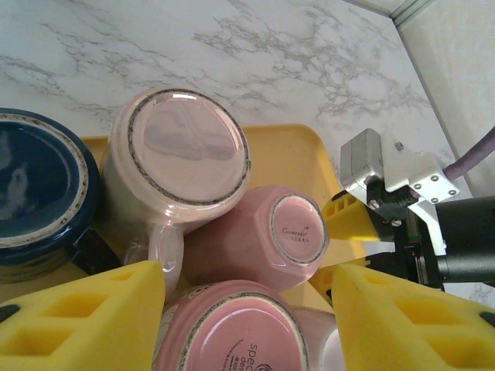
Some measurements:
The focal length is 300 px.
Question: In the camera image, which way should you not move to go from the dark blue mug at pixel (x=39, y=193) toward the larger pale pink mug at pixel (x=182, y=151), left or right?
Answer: Left

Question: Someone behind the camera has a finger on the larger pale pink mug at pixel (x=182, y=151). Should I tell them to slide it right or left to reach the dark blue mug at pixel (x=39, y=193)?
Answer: Left

